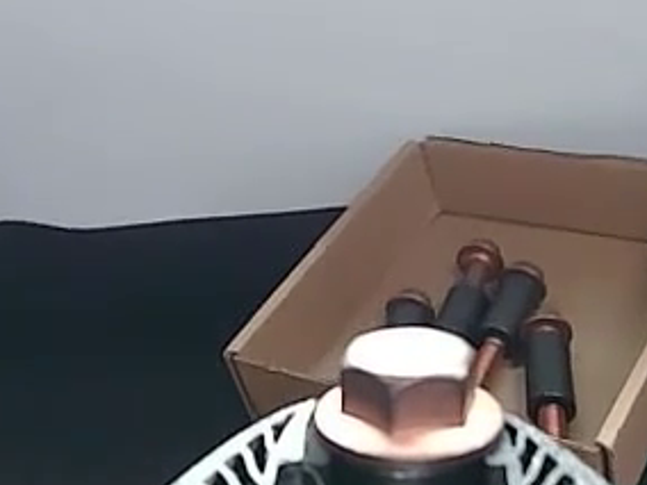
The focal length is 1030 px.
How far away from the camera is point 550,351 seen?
0.386 meters

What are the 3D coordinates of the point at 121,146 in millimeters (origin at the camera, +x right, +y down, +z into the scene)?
(-102, -49, 546)

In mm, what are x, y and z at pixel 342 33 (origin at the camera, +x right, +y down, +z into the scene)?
(9, -97, 482)

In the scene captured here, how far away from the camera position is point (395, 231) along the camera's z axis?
477 millimetres

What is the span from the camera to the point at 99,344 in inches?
19.94

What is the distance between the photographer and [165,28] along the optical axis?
19.69 inches

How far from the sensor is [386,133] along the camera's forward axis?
50.8 cm

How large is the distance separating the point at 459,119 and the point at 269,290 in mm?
123

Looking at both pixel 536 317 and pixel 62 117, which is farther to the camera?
pixel 62 117

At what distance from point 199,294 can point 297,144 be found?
0.089 metres

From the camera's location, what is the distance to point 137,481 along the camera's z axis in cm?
42.4

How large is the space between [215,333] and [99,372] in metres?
0.055

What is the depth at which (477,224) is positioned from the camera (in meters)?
0.495

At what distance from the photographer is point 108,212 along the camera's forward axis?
574 millimetres

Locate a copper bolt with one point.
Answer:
(415, 392)

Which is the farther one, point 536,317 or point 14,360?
point 14,360

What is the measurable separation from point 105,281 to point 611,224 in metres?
0.261
